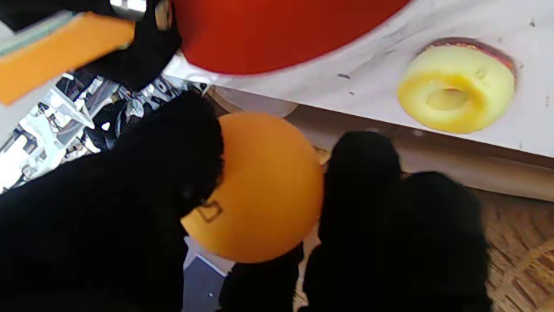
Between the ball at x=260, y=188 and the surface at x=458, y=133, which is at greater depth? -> the surface at x=458, y=133
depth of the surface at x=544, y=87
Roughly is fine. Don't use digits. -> fifteen inches
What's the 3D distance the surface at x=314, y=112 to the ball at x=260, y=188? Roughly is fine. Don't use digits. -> twenty-eight inches
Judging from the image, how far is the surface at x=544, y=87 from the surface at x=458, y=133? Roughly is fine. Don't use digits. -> three inches
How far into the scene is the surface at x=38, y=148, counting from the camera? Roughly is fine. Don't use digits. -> one hundred four inches
